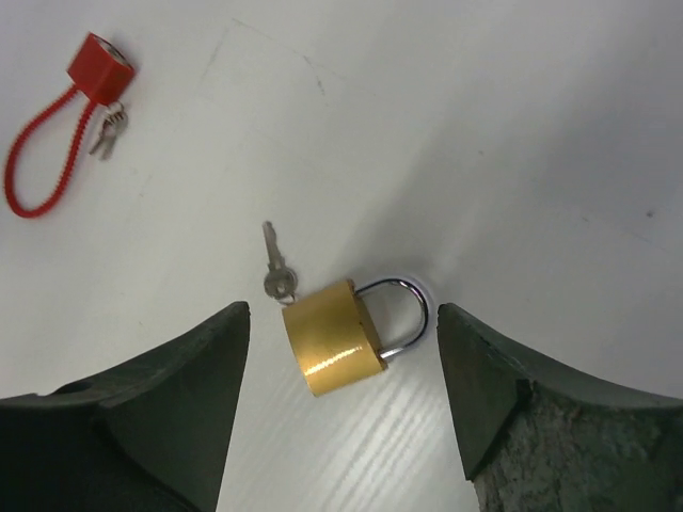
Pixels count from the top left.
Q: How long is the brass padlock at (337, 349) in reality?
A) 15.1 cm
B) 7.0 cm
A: B
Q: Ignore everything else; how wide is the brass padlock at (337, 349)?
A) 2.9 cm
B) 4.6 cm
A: B
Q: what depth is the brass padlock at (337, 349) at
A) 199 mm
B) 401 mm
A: A
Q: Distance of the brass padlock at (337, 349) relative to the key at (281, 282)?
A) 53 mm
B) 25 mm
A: A
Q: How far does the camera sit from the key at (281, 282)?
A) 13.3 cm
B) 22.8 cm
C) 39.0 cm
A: B
